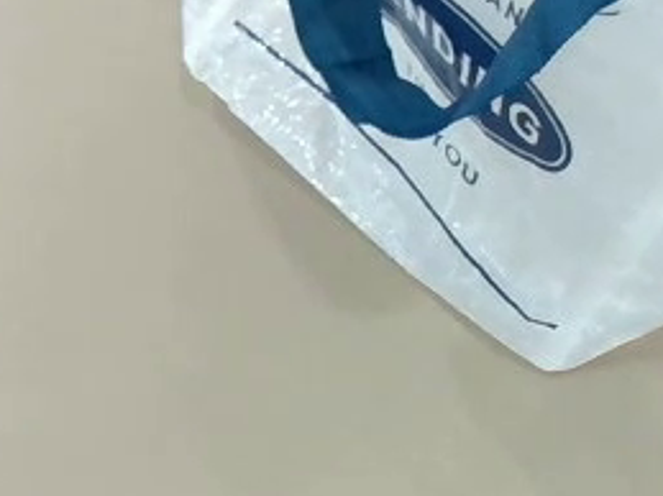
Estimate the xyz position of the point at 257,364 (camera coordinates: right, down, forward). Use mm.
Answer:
(-33, 52, 410)

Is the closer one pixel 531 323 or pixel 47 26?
pixel 531 323

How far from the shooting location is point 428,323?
0.422 metres

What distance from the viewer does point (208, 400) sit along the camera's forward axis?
15.85 inches

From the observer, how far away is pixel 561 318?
1.240 ft

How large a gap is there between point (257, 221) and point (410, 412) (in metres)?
0.115

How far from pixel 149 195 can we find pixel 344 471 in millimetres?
160

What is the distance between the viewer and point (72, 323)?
413 mm

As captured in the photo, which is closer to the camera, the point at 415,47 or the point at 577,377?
the point at 415,47

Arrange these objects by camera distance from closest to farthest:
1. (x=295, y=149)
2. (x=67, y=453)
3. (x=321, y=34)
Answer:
1. (x=321, y=34)
2. (x=67, y=453)
3. (x=295, y=149)

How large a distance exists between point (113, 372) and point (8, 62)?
0.600 ft

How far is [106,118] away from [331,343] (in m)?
0.162

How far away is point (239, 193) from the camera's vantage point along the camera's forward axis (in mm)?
442

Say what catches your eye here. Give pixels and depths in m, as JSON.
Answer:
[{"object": "bag", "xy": [623, 75], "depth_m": 0.276}]

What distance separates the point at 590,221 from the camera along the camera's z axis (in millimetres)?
329

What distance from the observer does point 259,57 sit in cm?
43.1

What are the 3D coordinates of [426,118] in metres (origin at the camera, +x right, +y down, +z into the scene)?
(0.035, -0.048, 0.338)

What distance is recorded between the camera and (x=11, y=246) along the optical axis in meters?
0.427
